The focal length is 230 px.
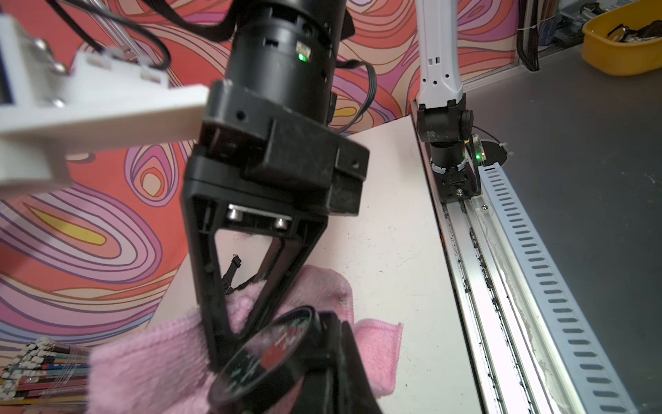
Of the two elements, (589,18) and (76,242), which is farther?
(589,18)

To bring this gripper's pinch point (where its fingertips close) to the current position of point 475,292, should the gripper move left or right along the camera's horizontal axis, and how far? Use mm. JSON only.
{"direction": "right", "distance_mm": 206}

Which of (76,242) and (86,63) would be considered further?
(76,242)

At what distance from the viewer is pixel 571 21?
576 millimetres

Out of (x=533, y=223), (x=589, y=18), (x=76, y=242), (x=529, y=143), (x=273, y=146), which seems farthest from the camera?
(x=589, y=18)

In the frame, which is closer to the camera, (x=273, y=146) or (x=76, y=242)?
(x=273, y=146)

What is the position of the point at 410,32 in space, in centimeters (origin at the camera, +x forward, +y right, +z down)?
(59.4, 20.0, -41.1)

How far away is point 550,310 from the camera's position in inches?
11.26

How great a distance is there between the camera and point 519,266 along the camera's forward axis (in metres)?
0.328

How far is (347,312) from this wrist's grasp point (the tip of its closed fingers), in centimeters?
5.5

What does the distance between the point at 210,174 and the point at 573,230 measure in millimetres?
458

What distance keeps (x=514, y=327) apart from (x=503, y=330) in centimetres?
1.3

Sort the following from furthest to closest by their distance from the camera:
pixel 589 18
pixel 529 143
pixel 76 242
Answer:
pixel 589 18 → pixel 76 242 → pixel 529 143

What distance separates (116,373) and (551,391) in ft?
1.230

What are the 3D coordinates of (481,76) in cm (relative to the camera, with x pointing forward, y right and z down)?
(63.3, 40.7, -32.7)

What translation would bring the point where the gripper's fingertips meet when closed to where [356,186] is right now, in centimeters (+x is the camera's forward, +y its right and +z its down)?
(0.8, 1.1, -5.8)

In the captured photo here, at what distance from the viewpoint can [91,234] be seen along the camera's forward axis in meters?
0.549

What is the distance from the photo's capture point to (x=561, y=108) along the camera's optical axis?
462mm

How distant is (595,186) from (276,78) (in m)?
0.492

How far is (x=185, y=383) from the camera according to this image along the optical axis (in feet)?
0.316

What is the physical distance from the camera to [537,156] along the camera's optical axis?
16.57 inches

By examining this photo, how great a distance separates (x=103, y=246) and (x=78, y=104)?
682 mm

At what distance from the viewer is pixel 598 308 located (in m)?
0.270

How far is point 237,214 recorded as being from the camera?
0.099m

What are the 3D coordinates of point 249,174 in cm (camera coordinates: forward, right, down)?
(9.5, -3.4, -1.1)

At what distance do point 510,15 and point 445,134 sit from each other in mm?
417

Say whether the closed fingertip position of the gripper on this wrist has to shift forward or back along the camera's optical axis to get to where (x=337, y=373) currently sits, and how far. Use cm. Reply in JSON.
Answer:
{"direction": "back", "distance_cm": 2.9}
